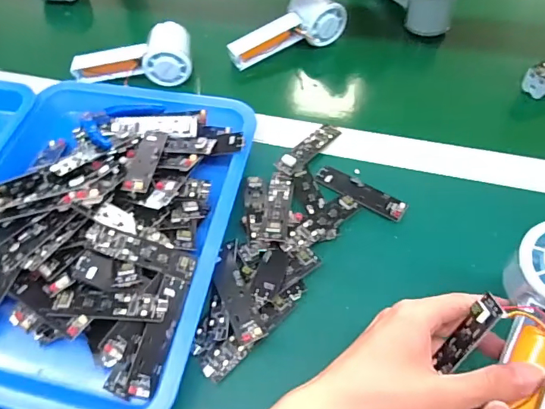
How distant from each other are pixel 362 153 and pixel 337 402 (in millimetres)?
279

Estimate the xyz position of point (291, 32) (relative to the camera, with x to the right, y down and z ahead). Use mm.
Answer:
(24, -221, 570)

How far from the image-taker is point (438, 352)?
0.319 meters

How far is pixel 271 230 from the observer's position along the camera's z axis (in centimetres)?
40.9

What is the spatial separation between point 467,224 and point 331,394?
0.794 ft

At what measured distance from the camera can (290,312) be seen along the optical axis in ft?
1.287

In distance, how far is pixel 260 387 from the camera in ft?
1.221

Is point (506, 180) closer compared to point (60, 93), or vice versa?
point (506, 180)

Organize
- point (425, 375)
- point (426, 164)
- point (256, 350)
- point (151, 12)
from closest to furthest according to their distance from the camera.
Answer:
point (425, 375)
point (256, 350)
point (426, 164)
point (151, 12)

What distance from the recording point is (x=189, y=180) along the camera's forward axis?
0.435 meters

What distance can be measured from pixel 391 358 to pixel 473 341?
57mm

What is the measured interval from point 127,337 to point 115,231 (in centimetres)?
8.4

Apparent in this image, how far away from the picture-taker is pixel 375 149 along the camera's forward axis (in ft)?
1.619

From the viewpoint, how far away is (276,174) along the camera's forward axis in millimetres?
464

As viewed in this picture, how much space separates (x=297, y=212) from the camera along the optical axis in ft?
1.420

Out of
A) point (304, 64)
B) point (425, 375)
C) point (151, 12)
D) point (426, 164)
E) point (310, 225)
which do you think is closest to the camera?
point (425, 375)

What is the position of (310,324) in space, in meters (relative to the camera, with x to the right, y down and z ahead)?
(0.032, 0.100, 0.393)

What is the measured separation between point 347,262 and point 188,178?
0.169m

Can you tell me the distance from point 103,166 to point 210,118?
5.11 inches

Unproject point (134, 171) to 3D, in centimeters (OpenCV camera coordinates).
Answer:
(-13.7, -3.3, 43.9)

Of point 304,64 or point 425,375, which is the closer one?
point 425,375

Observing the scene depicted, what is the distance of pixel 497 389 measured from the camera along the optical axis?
0.275m
